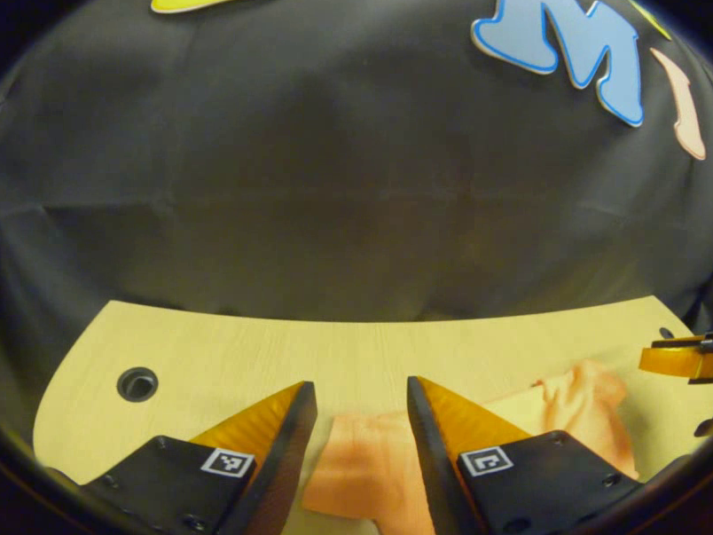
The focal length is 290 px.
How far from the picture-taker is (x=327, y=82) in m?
0.204

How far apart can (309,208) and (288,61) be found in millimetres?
168

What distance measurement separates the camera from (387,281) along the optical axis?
0.322 m

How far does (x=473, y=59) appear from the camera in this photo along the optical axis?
0.192m

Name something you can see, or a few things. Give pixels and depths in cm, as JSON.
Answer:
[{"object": "orange fabric shirt", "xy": [379, 473], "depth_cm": 18.0}, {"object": "pale wood-grain worktop", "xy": [361, 349], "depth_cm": 31.9}]

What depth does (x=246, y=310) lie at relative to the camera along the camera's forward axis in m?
0.335

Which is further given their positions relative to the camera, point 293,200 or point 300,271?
point 300,271

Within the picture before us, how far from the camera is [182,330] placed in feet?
1.016

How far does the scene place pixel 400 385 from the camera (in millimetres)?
274

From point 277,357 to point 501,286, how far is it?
298 mm

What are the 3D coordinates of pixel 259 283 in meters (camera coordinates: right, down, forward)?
(-0.111, 0.021, 0.312)

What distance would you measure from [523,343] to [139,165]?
0.534 m

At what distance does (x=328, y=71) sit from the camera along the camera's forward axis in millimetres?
198

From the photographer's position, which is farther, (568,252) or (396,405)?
(568,252)

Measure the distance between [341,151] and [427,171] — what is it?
0.282ft

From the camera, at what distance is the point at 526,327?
0.356 m

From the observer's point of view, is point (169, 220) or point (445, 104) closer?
point (445, 104)

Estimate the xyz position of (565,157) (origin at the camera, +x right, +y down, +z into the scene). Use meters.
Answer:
(0.244, -0.144, 0.241)
